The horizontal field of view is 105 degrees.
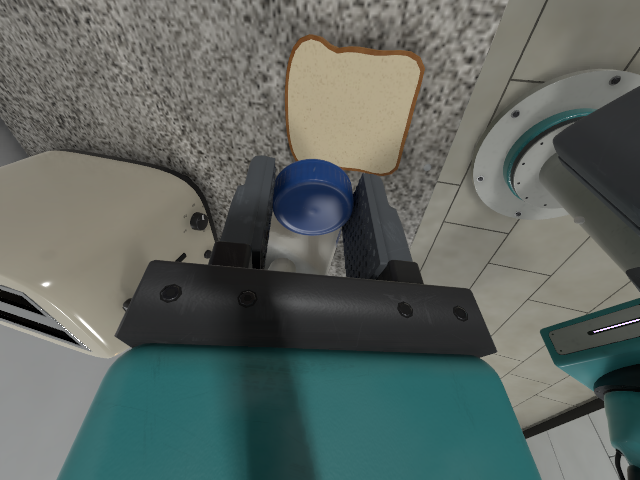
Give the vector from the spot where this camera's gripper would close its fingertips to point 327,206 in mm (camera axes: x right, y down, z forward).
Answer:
(7, 8, -10)

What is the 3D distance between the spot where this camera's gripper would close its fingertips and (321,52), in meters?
0.142

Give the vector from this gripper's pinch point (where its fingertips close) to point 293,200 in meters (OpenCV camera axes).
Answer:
(-0.009, 0.005, -0.013)

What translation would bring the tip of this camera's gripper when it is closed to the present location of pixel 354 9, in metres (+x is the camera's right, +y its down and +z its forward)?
(0.030, -0.150, 0.056)

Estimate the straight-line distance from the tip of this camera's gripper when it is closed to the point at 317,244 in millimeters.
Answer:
121

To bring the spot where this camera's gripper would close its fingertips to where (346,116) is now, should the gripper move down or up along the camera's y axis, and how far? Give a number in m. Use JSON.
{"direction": "up", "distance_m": 0.087}

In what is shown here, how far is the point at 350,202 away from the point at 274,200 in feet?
0.119

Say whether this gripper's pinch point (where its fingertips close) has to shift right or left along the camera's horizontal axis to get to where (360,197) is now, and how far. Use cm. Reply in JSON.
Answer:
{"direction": "right", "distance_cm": 2.3}

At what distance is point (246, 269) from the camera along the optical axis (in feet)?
0.218

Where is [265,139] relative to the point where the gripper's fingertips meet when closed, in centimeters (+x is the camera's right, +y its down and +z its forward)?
(-5.6, -8.6, 13.8)

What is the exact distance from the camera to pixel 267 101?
242 mm

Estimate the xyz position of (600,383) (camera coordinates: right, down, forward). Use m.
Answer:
(0.498, 0.255, 0.435)

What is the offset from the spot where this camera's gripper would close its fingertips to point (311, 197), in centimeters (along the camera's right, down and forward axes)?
(0.0, 0.4, -1.4)

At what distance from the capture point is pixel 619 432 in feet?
1.284

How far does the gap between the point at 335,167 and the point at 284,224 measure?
0.128ft

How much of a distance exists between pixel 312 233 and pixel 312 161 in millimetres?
40

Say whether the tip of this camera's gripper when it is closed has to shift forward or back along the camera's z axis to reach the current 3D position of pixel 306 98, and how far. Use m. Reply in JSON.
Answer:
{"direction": "forward", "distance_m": 0.090}

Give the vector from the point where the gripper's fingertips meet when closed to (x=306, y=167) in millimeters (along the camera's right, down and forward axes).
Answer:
(-2, -9, -18)

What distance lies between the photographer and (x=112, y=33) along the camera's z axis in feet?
0.788

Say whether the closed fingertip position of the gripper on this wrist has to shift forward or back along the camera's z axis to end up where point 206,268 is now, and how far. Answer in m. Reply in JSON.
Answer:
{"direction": "back", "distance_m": 0.065}
